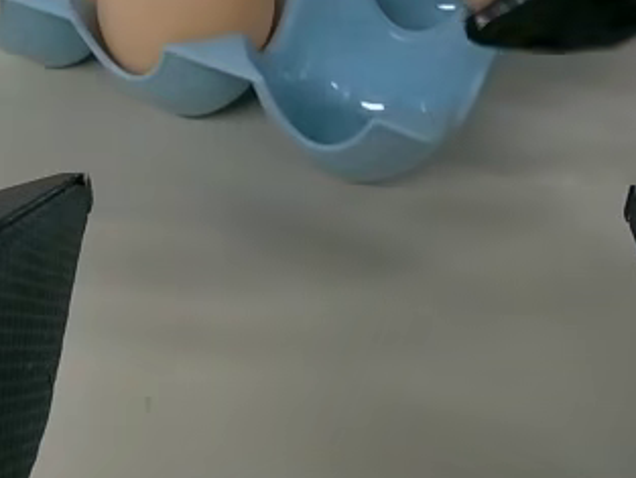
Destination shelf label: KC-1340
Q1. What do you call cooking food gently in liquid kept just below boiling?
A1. Simmering

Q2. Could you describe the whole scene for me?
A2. A shiny light-blue egg tray sits at the top of the view on a smooth grey-beige surface, with a brown egg in one of its cups. Dark gripper parts show at the left and right edges, and another dark object reaches in at the upper right. The rest of the surface in view is mostly empty.

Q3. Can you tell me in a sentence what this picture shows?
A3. It shows a close-up of a glossy blue egg holder with a brown egg in it, resting on a plain greyish surface.

Q4. Distance of the spot at 159,114 from the lens? In cm, please. Digits only.
A4. 22.1

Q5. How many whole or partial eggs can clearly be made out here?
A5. Just one

Q6. Now find how far the spot at 389,200 is from the spot at 88,19. In cm, please. Digits only.
A6. 8.7

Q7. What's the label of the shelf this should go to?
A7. The shelf label is KC-1340.

